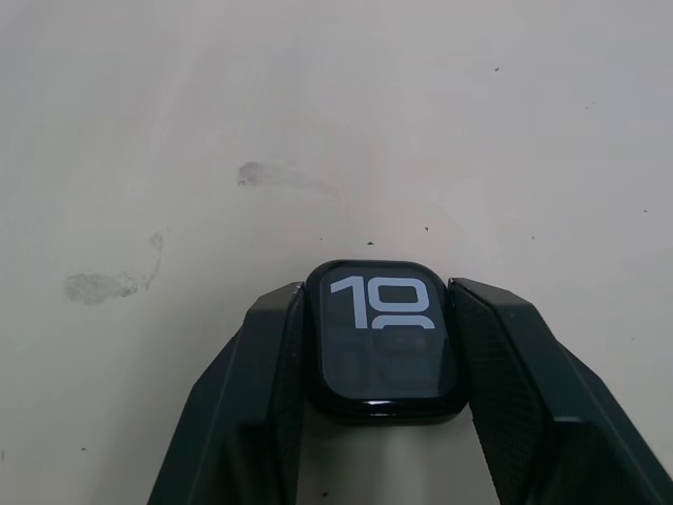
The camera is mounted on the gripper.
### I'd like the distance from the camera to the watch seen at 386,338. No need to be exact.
about 9 centimeters

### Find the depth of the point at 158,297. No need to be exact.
about 10 centimeters

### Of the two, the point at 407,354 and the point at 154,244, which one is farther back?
the point at 154,244

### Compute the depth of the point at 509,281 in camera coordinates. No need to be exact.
about 11 centimeters

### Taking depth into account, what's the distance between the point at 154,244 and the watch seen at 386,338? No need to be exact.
about 7 centimeters

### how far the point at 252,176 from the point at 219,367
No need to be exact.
about 7 centimeters

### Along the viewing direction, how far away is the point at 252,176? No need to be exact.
about 12 centimeters

